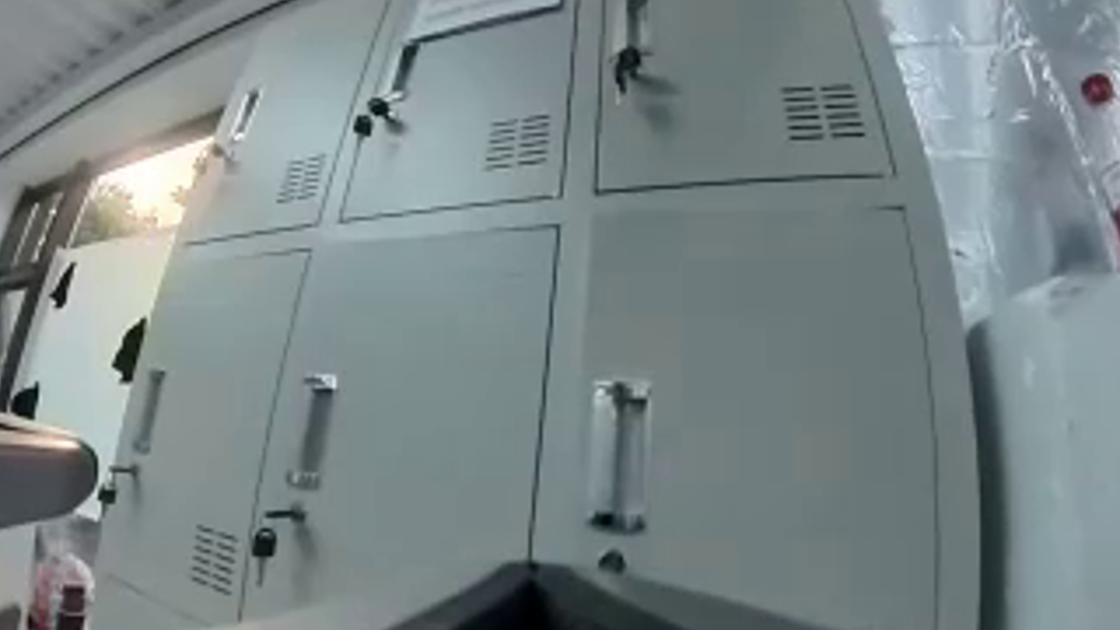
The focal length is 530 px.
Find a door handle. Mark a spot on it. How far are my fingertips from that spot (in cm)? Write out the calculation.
Where the fingertips would meet: pixel (515, 561), depth: about 10.7 cm
Door handle: pixel (621, 400), depth: about 39.8 cm
Ahead = object depth - fingertip depth = 39.8 - 10.7 = 29.1 cm
Right of the fingertips: about 6.3 cm
Down from the fingertips: about 1.4 cm
Distance = sqrt(ahead^2 + right^2 + down^2) = sqrt(29.1^2 + 6.3^2 + 1.4^2) = 29.8 cm
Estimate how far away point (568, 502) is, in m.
0.383
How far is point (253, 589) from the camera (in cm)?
43.7
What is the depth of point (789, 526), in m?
0.329
